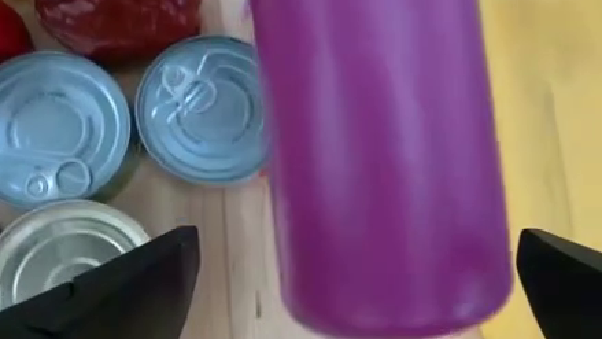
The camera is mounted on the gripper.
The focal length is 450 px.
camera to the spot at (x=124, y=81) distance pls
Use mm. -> 279
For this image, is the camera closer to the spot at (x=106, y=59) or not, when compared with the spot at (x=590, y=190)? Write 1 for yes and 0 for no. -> 1
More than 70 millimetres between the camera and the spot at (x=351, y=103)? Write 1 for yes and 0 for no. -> 1
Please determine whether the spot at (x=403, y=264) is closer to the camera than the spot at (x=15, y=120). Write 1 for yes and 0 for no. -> 1
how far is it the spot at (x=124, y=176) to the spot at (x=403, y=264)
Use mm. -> 213
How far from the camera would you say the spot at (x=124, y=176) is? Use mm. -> 270
